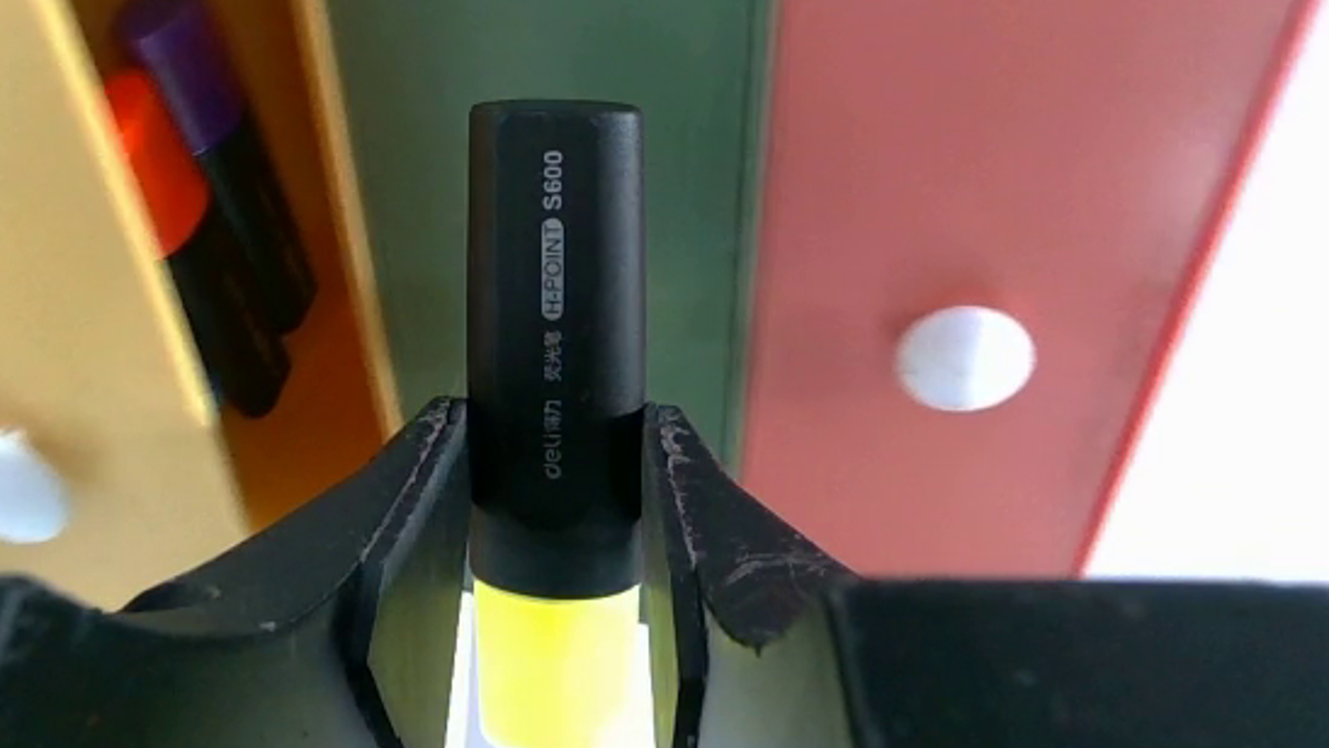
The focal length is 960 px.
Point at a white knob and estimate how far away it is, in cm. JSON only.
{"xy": [968, 355], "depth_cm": 16.4}
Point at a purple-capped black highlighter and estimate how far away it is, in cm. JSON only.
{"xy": [163, 27], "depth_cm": 20.8}
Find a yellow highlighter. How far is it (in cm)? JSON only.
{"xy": [557, 314], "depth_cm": 13.6}
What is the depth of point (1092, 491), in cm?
18.7
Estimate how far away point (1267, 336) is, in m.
0.511
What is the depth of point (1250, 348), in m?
0.513
